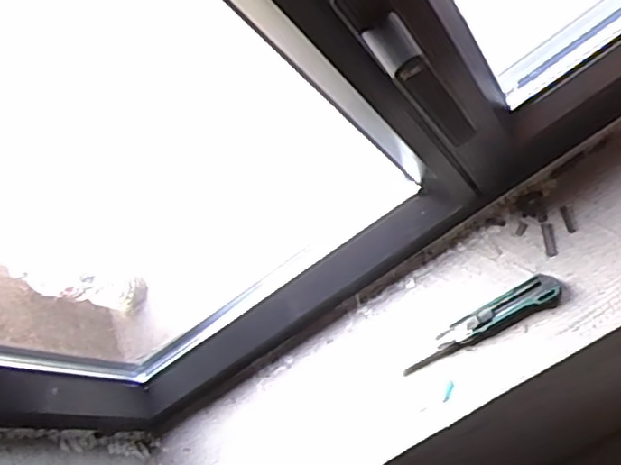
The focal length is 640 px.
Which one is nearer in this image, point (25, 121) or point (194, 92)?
point (25, 121)

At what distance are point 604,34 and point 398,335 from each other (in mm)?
409

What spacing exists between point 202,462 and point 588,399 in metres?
0.558

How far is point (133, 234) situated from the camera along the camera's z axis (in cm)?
106.0

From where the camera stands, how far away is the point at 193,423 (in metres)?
0.932

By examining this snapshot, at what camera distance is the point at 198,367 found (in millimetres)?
919

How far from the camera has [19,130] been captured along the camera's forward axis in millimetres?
1075

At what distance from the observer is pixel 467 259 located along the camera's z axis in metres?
0.790

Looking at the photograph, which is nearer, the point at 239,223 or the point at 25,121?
the point at 25,121

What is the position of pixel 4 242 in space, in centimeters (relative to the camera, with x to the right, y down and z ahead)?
(-44.3, 1.5, 93.0)

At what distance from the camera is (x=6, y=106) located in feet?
3.517

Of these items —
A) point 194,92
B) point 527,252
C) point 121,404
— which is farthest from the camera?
point 194,92

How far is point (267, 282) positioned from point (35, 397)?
349 mm

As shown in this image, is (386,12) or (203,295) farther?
(203,295)

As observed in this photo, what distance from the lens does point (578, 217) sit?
2.427 ft

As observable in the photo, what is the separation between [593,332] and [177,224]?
72.7cm

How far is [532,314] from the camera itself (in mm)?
736

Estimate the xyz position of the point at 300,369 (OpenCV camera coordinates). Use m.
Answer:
(-0.014, 0.185, 0.865)

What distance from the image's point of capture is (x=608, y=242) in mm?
715

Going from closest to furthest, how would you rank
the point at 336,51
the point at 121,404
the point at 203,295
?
the point at 336,51 < the point at 121,404 < the point at 203,295

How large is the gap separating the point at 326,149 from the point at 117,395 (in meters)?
0.762

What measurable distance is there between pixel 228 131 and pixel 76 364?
61.0cm

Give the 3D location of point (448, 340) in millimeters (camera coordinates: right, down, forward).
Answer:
(163, 128, 764)
